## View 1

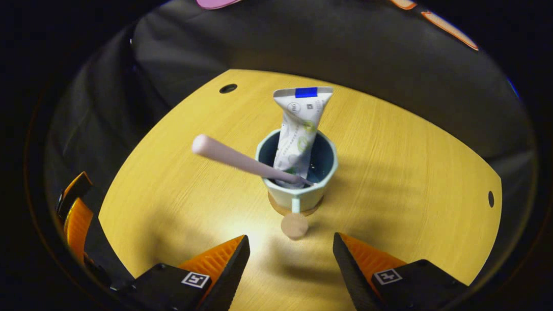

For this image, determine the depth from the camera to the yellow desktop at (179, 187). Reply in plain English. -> From where the picture was taken, the yellow desktop at (179, 187) is about 0.318 metres away.
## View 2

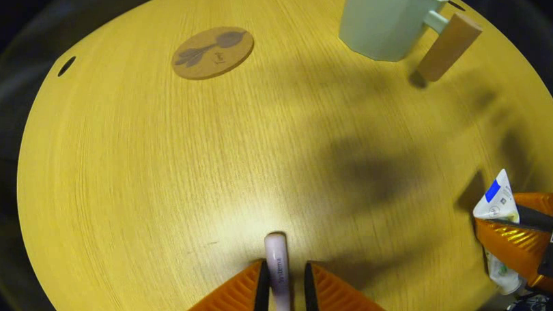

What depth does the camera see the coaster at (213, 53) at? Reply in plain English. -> The photo places the coaster at (213, 53) at a depth of 0.186 metres.
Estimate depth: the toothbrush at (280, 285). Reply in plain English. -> The toothbrush at (280, 285) lies at roughly 0.120 metres from the camera.
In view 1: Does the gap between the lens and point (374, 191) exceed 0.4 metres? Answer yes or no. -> no
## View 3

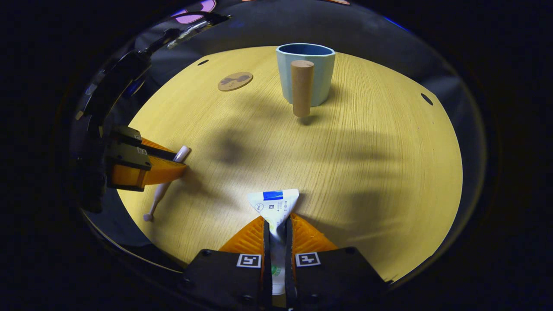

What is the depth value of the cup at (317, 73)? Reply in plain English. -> The cup at (317, 73) appears at a camera distance of 0.142 metres.
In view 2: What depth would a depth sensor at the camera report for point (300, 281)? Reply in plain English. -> Looking through the camera, point (300, 281) is about 0.125 metres away.
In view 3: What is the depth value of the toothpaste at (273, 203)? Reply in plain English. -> The toothpaste at (273, 203) is at a depth of 0.131 metres.
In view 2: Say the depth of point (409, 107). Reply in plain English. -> The camera depth at point (409, 107) is 0.160 metres.
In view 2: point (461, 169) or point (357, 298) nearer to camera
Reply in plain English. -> Comparing point (461, 169) and point (357, 298), the smaller distance from the camera belongs to point (357, 298).
